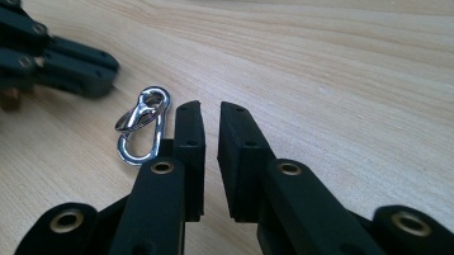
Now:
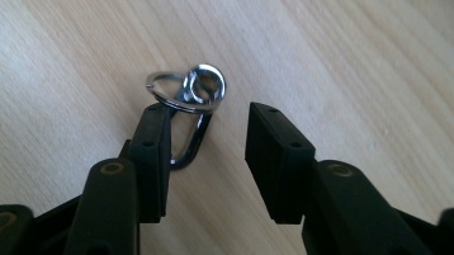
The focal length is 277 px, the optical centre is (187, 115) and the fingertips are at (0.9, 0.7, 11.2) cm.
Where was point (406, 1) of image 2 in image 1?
[284, 5]
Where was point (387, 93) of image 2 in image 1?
[308, 52]
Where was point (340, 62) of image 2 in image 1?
[255, 52]
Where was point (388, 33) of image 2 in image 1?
[283, 23]
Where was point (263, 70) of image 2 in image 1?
[197, 79]
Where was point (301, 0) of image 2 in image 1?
[208, 35]
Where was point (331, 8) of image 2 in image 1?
[232, 30]
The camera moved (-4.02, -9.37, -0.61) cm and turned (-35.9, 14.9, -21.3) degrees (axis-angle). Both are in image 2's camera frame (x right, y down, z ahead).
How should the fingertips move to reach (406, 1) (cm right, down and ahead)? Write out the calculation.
Match in image 1: (284, 5)
Lens distortion: small
With the camera's turn undone = (284, 5) rotated by (35.9, -14.9, 21.3) degrees = (329, -211)
Disparity in y = -211 - 1 = -212 px
Pixels from centre = -211 - 115 = -326 px
Depth = (focal length × move down - pixels from centre × move ahead) / disparity = (277 × (-9.37) - (-326) × (-0.61)) / (-212) = (-2595.49 - 198.86) / (-212) = -2794.35 / (-212) = 13.2 cm
Right of the camera ≈ 10.6 cm
Down from the camera ≈ -5.5 cm
From the fingertips = (right, down, depth) - fingertips = (10.6, -5.5, 13.2) - (0.9, 0.7, 11.2) = (9.7, -6.2, 2.0) cm
Between the fingers? no
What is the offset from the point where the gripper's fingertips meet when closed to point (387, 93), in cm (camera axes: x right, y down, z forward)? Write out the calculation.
Match in image 1: (308, 52)
Lens distortion: small
With the camera's turn undone = (308, 52) rotated by (35.9, -14.9, 21.3) degrees = (311, -113)
Disparity in y = -113 - 93 = -206 px
Pixels from centre = -113 - 115 = -228 px
Depth = (focal length × move down - pixels from centre × move ahead) / disparity = (277 × (-9.37) - (-228) × (-0.61)) / (-206) = (-2595.49 - 139.08) / (-206) = -2734.57 / (-206) = 13.3 cm
Right of the camera = (x - centre x) × depth / focal length = (387 - 187) × 13.3 / 277 = 9.6 cm
Down from the camera = (y - centre y) × depth / focal length = (93 - 115) × 13.3 / 277 = -1.1 cm
From the fingertips = (right, down, depth) - fingertips = (9.6, -1.1, 13.3) - (0.9, 0.7, 11.2) = (8.7, -1.8, 2.1) cm
Between the fingers? no
